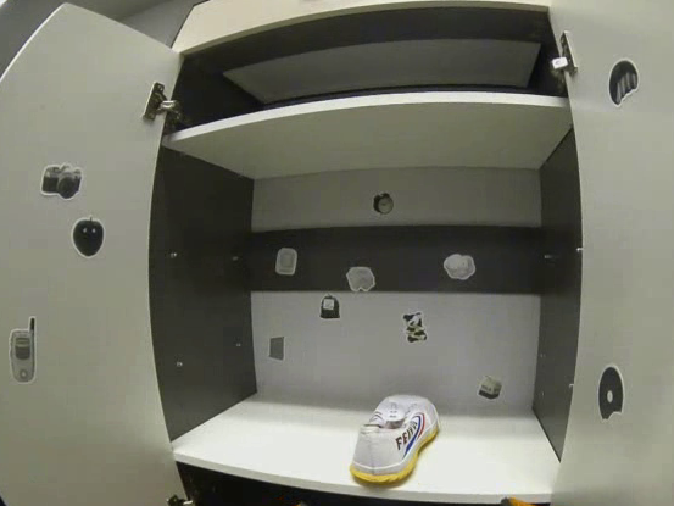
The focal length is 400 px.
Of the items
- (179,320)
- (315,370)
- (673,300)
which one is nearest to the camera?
(673,300)

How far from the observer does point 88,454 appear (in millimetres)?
291

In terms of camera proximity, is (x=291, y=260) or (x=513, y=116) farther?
(x=291, y=260)

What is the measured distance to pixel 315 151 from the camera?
0.560 metres

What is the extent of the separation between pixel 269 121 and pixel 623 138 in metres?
0.366

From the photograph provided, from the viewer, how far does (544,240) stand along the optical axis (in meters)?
0.533

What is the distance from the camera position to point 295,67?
571 millimetres

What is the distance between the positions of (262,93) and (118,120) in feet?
1.137

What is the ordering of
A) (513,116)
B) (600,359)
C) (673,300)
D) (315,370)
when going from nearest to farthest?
(673,300), (600,359), (513,116), (315,370)

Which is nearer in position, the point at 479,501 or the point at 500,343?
the point at 479,501

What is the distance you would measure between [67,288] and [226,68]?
44.0 centimetres

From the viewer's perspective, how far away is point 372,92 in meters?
0.660

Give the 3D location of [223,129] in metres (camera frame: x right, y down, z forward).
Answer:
(-0.145, -0.179, 0.455)

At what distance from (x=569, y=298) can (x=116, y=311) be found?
0.514 m

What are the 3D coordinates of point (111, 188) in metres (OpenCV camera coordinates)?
(-0.253, -0.094, 0.380)

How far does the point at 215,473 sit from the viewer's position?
492 mm

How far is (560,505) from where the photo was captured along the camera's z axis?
0.246 meters

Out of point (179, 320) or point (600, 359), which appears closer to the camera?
point (600, 359)

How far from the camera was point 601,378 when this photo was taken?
0.739 ft

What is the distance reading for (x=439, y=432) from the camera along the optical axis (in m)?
0.476

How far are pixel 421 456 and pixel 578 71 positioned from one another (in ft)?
1.706

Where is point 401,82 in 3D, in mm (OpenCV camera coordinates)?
(97, -347, 623)

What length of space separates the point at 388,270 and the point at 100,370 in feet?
1.501
